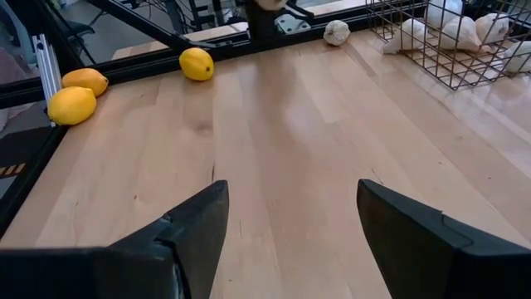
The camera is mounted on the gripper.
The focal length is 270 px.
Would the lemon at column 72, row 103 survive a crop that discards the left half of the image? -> no
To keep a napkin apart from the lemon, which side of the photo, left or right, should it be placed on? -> right
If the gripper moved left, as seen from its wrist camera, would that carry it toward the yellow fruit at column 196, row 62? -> yes
